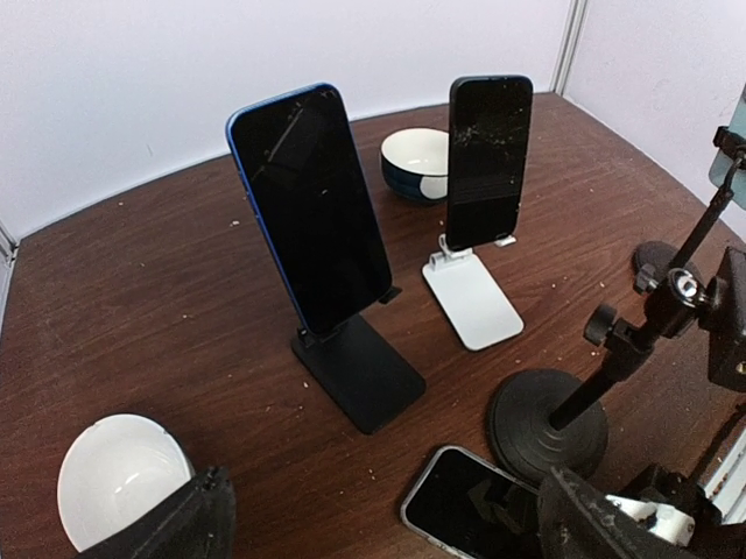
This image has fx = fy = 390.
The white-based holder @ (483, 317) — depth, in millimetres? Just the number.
373
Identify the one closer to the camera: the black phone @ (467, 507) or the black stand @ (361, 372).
black phone
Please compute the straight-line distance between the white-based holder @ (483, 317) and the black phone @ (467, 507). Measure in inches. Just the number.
7.1
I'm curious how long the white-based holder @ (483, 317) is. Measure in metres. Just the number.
0.111
